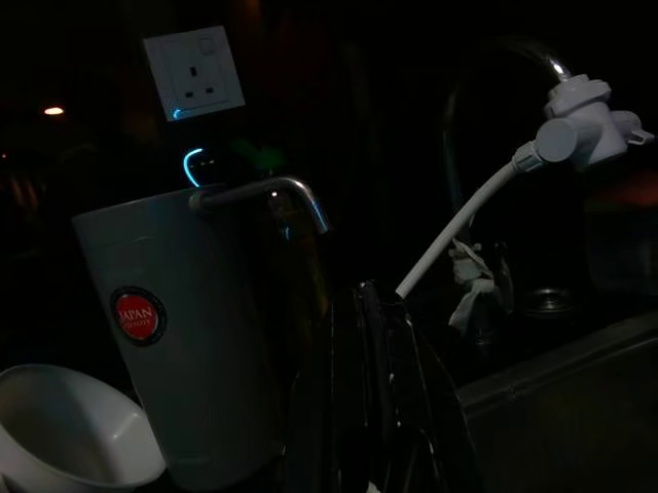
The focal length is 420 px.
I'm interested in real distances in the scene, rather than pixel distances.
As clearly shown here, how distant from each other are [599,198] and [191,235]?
1.537 ft

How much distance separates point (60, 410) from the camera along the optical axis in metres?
0.371

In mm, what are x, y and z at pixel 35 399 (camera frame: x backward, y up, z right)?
(-352, -132, -250)

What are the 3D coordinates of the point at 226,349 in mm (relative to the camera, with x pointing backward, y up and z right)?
(-322, -82, -81)

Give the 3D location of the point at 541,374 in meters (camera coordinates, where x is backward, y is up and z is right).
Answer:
(-0.426, -0.135, 0.216)

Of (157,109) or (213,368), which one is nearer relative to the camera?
(213,368)

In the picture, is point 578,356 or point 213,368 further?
point 578,356

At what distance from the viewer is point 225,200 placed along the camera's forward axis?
0.288m

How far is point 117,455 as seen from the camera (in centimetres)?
37.8

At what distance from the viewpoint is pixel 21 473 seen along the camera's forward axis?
0.275 metres

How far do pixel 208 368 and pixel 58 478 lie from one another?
0.382 ft

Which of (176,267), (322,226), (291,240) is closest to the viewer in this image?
(322,226)

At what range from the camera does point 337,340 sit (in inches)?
3.21

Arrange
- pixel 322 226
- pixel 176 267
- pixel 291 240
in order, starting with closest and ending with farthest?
pixel 322 226, pixel 176 267, pixel 291 240

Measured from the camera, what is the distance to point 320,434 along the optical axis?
0.065 m

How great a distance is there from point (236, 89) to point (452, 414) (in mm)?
416

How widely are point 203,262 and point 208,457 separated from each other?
154mm

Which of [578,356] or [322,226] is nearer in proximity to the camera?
[322,226]

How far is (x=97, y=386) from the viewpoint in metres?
0.406

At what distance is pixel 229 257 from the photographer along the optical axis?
327 mm

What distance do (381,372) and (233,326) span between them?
271 mm

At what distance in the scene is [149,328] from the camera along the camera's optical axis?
300 mm

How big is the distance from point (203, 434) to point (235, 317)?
9.3 cm
